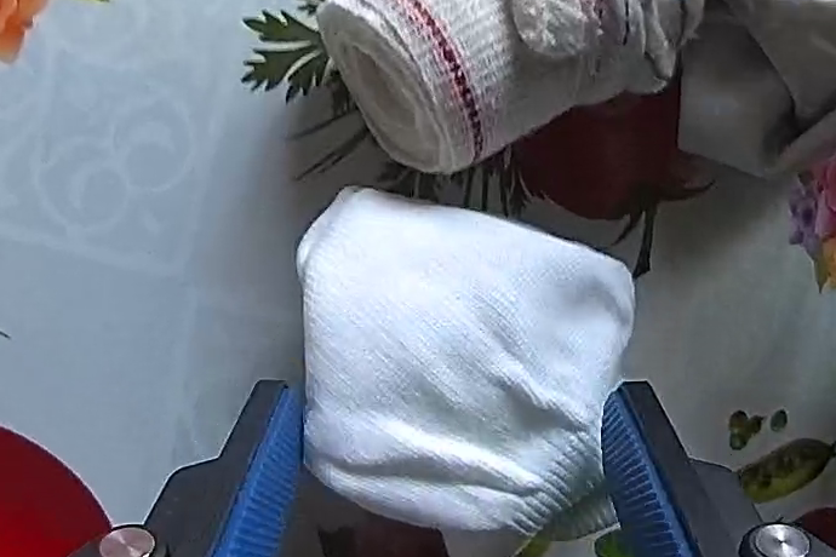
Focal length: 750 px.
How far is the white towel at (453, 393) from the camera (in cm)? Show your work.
Actual size ≈ 5.7 cm
Endpoints: (440, 529), (472, 213)
Size in the image = √((472 − 440)² + (529 − 213)²) = 318 px
Distance from the camera = focal length × actual size ÷ size in the image = 750 × 5.7 ÷ 318 = 13.4 cm
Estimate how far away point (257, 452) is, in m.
0.10
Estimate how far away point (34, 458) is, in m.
0.13
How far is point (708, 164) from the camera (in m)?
0.19
